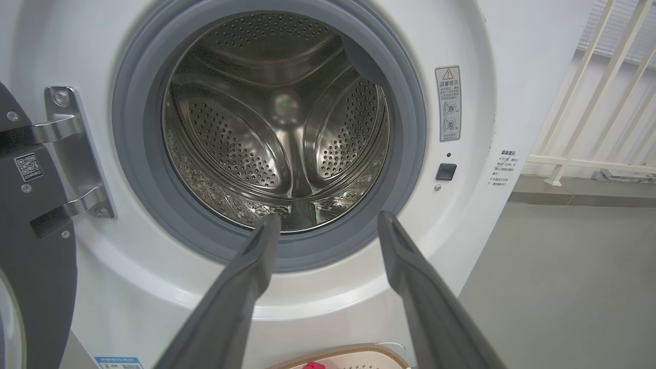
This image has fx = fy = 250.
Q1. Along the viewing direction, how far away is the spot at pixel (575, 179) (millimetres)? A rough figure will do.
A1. About 1448 mm

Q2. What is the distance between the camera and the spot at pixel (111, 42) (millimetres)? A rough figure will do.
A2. About 206 mm

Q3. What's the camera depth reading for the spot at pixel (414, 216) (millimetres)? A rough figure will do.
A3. About 338 mm

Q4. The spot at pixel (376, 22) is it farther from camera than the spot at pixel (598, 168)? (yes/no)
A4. No

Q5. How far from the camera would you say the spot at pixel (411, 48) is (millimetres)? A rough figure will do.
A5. About 236 mm

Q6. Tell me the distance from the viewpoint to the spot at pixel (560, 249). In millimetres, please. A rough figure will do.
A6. About 1131 mm

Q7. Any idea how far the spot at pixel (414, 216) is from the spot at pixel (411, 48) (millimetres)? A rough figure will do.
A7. About 201 mm

